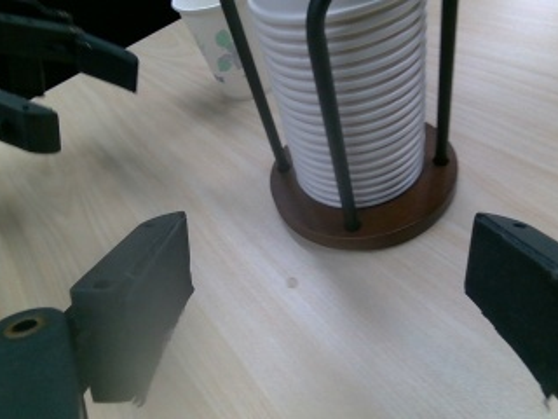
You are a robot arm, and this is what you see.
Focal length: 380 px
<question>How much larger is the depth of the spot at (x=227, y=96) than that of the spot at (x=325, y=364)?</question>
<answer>16.7 cm</answer>
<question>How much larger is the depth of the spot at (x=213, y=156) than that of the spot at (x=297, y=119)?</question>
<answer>10.8 cm</answer>
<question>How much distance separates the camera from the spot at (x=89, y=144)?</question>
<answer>34.0 cm</answer>
